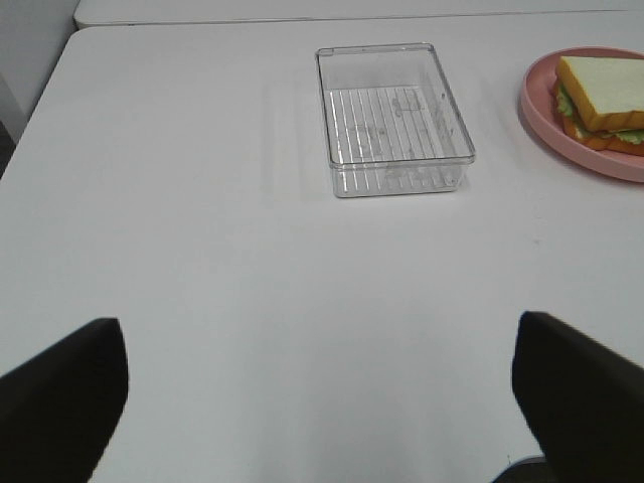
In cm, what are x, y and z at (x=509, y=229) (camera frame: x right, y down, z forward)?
(17.3, 1.0, 45.5)

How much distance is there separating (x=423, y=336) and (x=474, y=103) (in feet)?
1.019

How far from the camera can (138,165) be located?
50.8 centimetres

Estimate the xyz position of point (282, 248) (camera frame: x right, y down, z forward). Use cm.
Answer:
(-3.4, 2.6, 44.1)

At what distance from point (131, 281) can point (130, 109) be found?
23.8 cm

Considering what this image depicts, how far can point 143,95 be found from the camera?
0.583 m

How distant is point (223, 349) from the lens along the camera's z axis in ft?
1.243

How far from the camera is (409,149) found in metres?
0.525

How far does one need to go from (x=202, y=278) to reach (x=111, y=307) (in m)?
0.074

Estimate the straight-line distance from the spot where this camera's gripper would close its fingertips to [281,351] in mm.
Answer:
268

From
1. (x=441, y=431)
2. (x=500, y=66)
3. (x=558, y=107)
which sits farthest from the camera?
(x=500, y=66)

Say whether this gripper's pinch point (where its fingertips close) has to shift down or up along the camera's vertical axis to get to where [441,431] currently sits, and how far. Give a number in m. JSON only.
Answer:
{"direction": "down", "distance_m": 0.112}

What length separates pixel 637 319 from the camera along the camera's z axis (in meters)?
0.396

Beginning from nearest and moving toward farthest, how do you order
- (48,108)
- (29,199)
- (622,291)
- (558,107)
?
(622,291) < (29,199) < (558,107) < (48,108)

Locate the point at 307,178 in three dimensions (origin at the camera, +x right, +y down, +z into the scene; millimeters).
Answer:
(-13, -41, 497)

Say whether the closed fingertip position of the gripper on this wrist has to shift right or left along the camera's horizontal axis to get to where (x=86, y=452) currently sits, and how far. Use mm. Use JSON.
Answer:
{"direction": "left", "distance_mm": 47}

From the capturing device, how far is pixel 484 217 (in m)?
0.465

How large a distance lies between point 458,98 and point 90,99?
16.81 inches

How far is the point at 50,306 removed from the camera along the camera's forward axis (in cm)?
40.3

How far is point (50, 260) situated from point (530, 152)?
47.3 cm

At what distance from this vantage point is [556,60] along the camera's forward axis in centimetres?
58.9

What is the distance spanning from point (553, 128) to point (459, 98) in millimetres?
118

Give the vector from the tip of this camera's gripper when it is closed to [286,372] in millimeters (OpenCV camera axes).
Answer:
(-25, 81, 246)

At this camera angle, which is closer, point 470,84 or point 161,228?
point 161,228

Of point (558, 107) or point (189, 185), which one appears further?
point (558, 107)

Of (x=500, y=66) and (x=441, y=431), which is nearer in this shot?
(x=441, y=431)

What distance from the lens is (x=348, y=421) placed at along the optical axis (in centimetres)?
34.4
